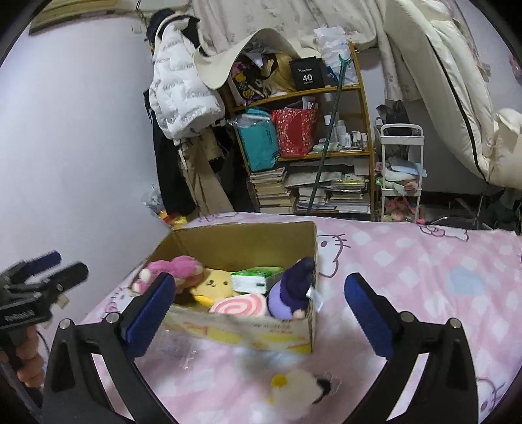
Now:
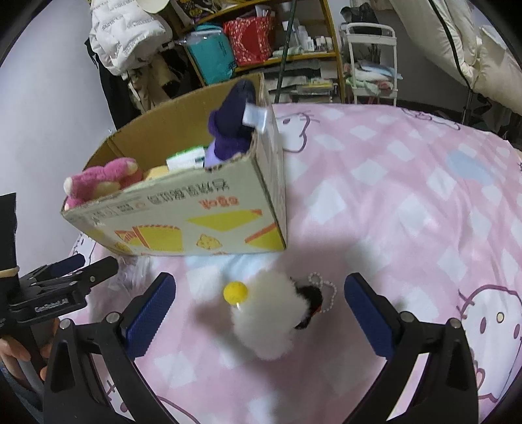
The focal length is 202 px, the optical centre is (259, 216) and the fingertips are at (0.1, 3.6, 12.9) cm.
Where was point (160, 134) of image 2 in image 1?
[222, 245]
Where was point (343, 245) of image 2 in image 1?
[351, 353]
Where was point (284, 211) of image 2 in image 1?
[315, 328]
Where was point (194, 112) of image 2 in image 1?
[253, 238]
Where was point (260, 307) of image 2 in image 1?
[294, 391]
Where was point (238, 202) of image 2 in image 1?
[292, 333]
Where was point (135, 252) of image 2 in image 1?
[189, 333]
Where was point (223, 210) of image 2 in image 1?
[281, 335]
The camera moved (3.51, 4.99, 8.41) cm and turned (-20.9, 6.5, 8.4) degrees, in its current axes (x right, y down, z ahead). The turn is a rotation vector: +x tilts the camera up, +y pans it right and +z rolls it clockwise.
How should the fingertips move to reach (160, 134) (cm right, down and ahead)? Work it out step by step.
Same point in image 1: (222, 245)
Lens distortion: too large to triangulate
Depth by eye ~ 23.1 cm
Right of the camera ~ -13.4 cm
Down from the camera ~ -11.0 cm
Offset = (right, down, depth) - fingertips = (-13.4, -11.0, 23.1) - (0.1, 3.6, 12.9) = (-13.5, -14.6, 10.2) cm
Would the fingertips close on that exact spot? no
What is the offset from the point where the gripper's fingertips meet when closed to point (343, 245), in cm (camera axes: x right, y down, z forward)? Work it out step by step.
Same point in image 1: (351, 353)
Lens distortion: too large to triangulate
Depth by eye ~ 16.8 cm
Right of the camera ~ 7.4 cm
Down from the camera ~ 2.6 cm
Offset = (right, down, depth) - fingertips = (7.4, 2.6, 16.8) - (0.1, 3.6, 12.9) = (7.3, -1.0, 3.9) cm
Would the fingertips close on that exact spot? no
